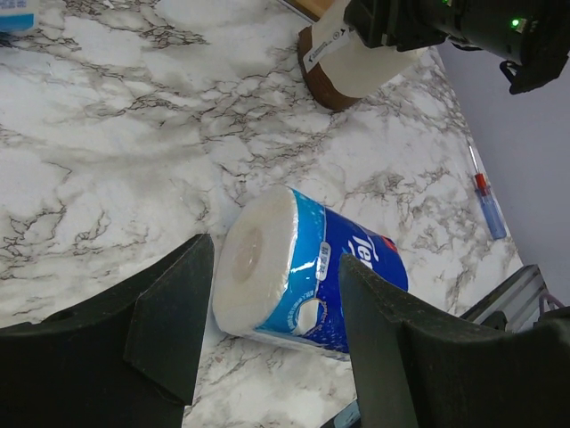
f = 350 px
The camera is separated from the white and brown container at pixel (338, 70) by 37.9 cm.
